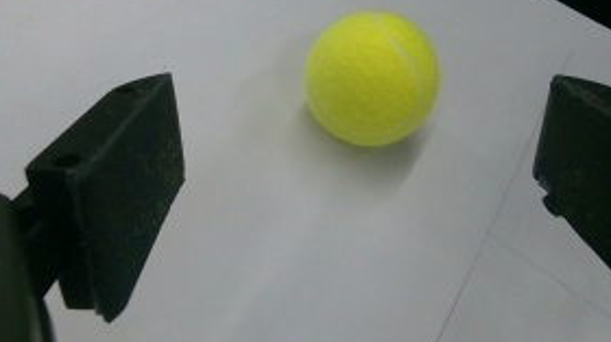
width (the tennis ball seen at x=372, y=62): 6.1 centimeters
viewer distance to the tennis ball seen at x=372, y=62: 20.8 centimeters
